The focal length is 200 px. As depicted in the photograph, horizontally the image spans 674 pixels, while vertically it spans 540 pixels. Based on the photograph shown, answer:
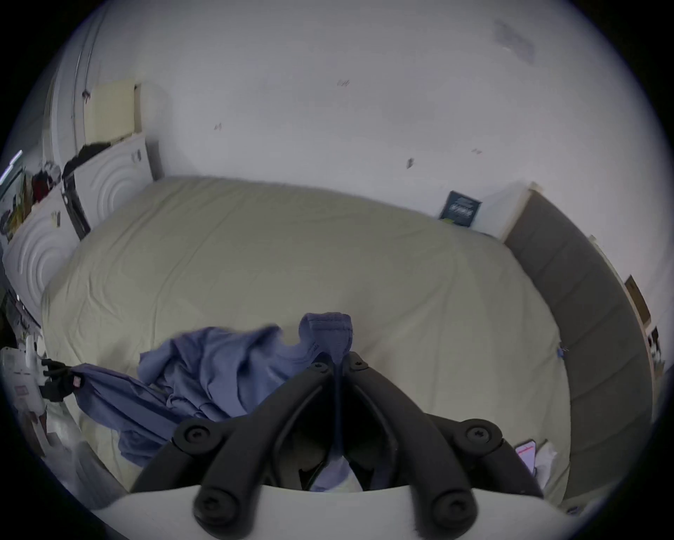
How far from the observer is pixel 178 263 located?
1.362ft

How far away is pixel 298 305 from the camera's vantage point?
15.28 inches

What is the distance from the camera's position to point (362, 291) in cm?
43.1

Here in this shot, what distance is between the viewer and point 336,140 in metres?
0.736

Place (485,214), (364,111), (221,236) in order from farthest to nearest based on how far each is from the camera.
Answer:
(485,214) > (364,111) > (221,236)

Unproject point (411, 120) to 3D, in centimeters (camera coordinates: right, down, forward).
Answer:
(29.8, -59.7, 61.4)

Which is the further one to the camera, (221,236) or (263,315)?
(221,236)

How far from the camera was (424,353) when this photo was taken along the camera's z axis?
0.338 m

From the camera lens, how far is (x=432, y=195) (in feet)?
2.655

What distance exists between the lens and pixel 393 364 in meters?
0.321

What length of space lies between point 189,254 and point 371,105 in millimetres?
829

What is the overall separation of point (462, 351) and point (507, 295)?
0.979 feet

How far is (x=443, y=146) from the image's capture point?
0.650 m

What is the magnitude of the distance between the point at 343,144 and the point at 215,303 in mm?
771

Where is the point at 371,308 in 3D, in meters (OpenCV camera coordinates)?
(0.071, 0.079, 0.401)

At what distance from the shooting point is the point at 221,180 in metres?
0.823

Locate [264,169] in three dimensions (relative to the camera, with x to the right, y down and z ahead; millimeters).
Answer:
(-365, -506, 880)

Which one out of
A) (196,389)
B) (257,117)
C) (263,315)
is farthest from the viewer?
(257,117)

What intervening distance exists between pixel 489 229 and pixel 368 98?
2.769 ft

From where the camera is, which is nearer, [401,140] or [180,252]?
[180,252]

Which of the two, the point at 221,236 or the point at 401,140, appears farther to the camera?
the point at 401,140

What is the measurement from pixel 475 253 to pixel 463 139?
0.482 metres

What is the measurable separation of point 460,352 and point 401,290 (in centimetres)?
19.4
